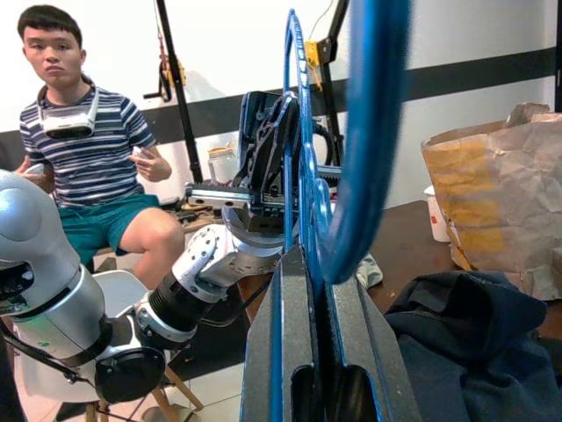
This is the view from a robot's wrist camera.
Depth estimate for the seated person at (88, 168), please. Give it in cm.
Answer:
roughly 109.2cm
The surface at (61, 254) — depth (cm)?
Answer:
roughly 29.4cm
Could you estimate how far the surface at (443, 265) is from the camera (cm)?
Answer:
roughly 70.5cm
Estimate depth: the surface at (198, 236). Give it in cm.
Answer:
roughly 35.4cm
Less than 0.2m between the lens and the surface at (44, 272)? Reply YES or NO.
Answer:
NO
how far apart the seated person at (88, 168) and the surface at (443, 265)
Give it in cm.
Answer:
roughly 102.6cm
